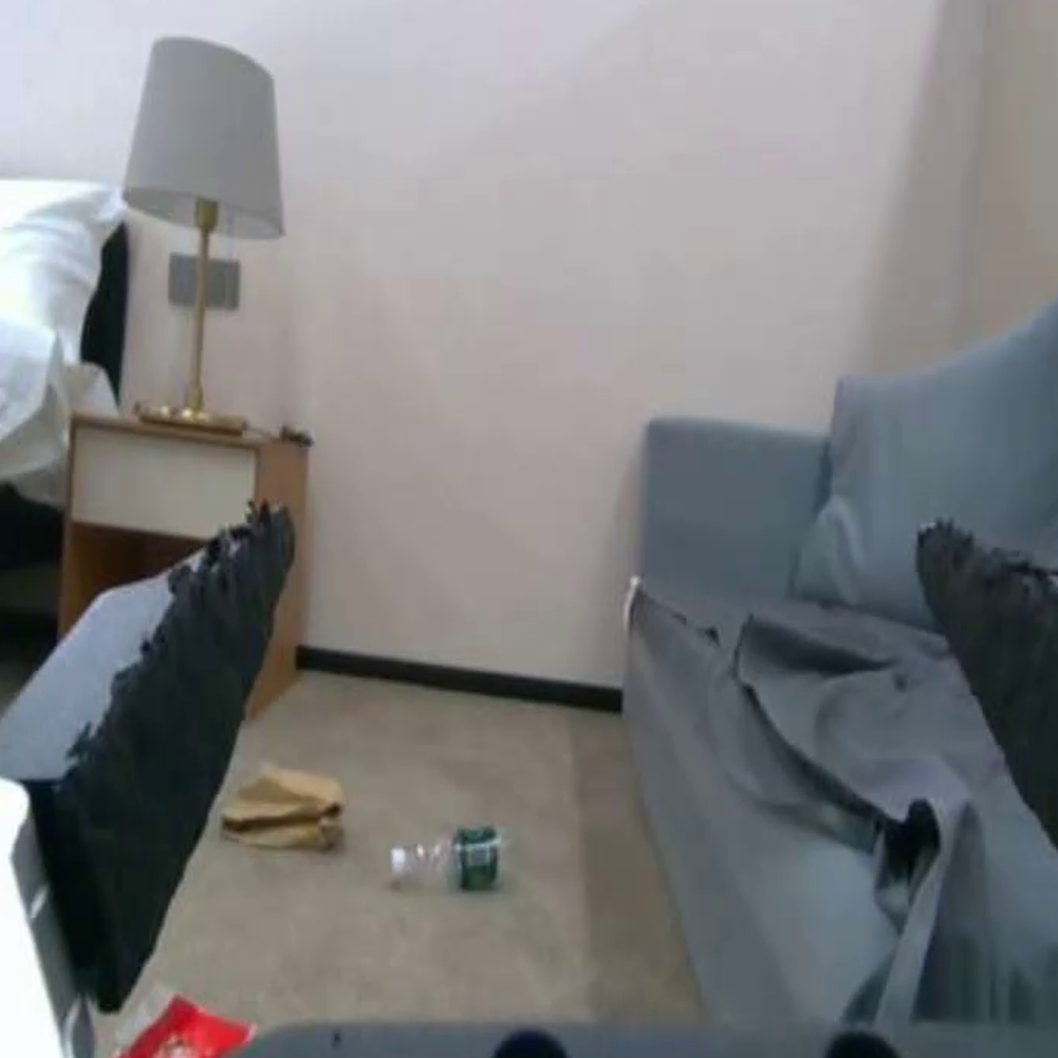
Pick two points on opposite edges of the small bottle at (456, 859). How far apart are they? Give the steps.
True size ≈ 15.1 cm
Edge pixels: (390, 859), (498, 859)
Size in pixels = 498 − 390 = 108 px
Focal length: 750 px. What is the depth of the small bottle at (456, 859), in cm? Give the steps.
Depth = focal length × true size ÷ size in pixels = 750 × 15.1 ÷ 108 = 104.9 cm
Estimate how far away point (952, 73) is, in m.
1.851
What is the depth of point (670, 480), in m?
1.765
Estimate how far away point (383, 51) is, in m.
1.845
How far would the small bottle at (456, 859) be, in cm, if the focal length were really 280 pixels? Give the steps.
Depth = focal length × true size ÷ size in pixels = 280 × 15.1 ÷ 108 = 39.1 cm
